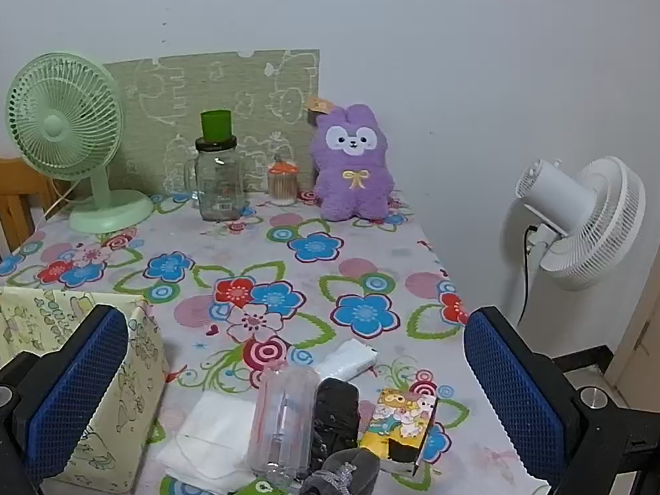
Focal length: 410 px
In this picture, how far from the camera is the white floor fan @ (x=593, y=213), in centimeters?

About 63.0 centimeters.

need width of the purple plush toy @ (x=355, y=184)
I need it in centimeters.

About 12.1 centimeters.

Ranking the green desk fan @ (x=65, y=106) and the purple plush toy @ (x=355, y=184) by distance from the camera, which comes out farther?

The purple plush toy.

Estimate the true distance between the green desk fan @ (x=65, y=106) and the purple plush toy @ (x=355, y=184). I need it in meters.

About 0.492 meters.

